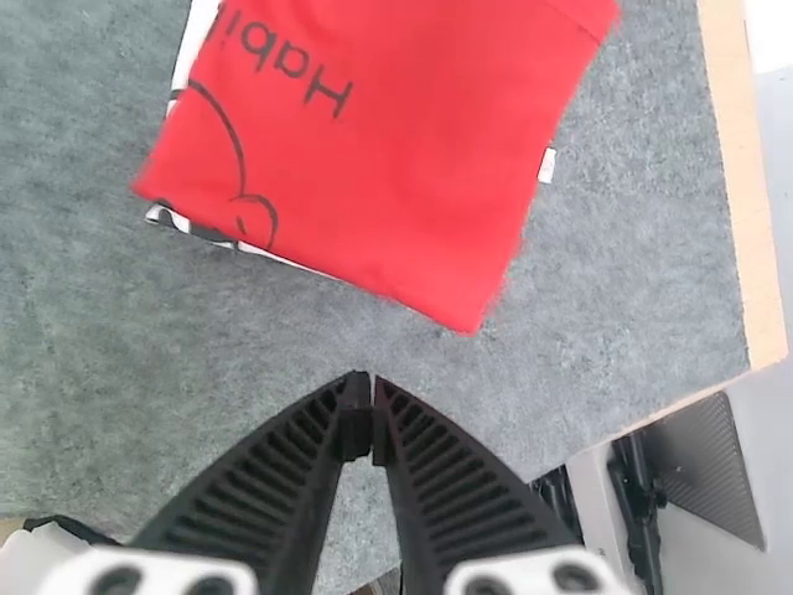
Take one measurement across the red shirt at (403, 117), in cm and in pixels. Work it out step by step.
True size ~ 16.6 cm
Edge pixels: (184, 37), (552, 172)
Size in pixels = sqrt((552 - 184)**2 + (172 - 37)**2) = 392 px
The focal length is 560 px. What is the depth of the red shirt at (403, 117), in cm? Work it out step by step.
Depth = focal length * true size / size in pixels = 560 * 16.6 / 392 = 23.7 cm
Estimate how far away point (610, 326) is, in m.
0.345
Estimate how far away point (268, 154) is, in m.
0.227
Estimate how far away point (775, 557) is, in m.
0.818
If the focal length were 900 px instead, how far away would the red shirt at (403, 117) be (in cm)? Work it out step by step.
Depth = focal length * true size / size in pixels = 900 * 16.6 / 392 = 38.1 cm
